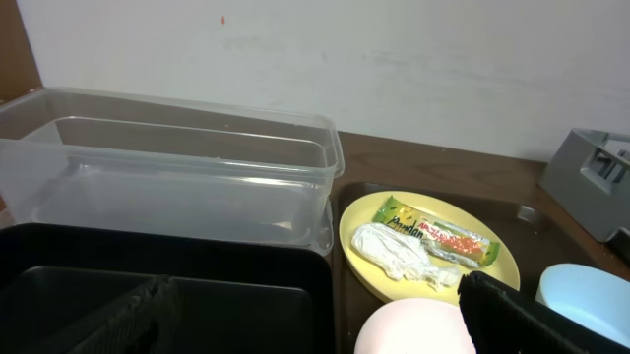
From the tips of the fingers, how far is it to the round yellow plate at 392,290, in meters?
0.226 m
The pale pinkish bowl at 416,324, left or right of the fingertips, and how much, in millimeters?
right: 76 mm
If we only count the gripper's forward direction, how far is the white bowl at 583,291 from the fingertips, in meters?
0.149 m
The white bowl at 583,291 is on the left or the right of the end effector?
right
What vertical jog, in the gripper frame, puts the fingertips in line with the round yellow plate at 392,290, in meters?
down: 0.154 m
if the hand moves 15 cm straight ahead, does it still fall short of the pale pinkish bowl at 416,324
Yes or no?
no
